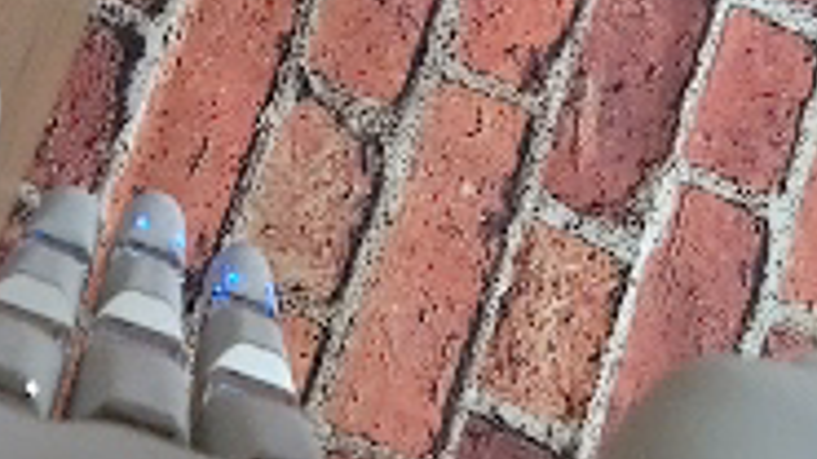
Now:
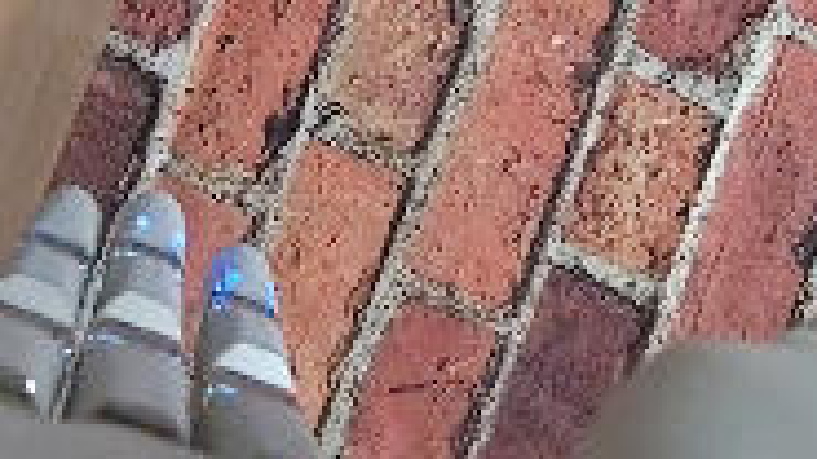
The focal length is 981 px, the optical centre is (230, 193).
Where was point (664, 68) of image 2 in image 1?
[571, 214]
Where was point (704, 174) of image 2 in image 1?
[614, 319]
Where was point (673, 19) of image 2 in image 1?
[577, 167]
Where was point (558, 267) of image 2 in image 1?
[477, 416]
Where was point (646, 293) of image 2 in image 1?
[564, 441]
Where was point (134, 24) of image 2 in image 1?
[46, 175]
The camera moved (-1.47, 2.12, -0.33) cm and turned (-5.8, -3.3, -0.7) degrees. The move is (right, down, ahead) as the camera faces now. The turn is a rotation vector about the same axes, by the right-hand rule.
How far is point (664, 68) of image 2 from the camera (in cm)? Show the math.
In image 1: (571, 214)
Lens distortion: small, but non-square pixels can throw off triangulation
Depth by eye: about 50.3 cm
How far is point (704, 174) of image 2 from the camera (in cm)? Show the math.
In image 1: (614, 319)
Lens distortion: small, but non-square pixels can throw off triangulation
Depth by eye: about 50.1 cm
